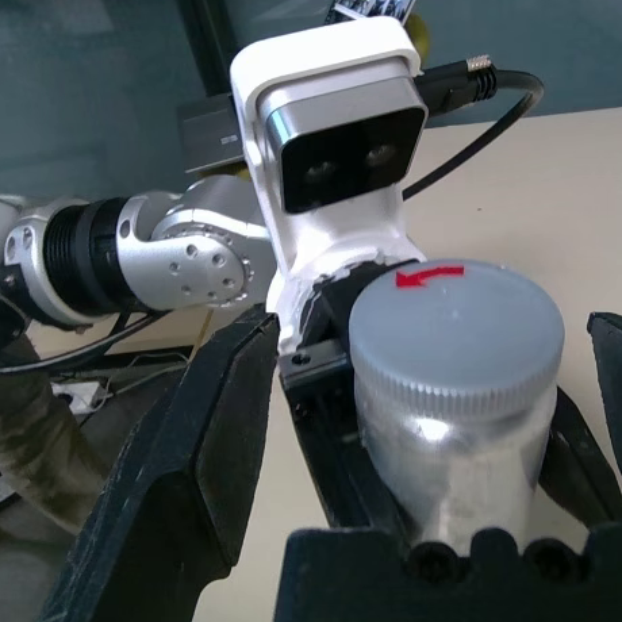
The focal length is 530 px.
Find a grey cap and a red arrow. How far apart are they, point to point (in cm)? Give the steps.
Grey cap: pixel (456, 341), depth ≈ 12.4 cm
Red arrow: pixel (407, 281), depth ≈ 14.5 cm
Offset across the image ≈ 1.8 cm
Depth offset = 14.5 − 12.4 = 2.1 cm
Distance = √(offset across the image² + depth offset²) = √(1.8² + 2.1²) = 2.8 cm
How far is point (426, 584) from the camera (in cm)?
5.8
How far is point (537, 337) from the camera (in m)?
0.12
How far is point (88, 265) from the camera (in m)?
0.26
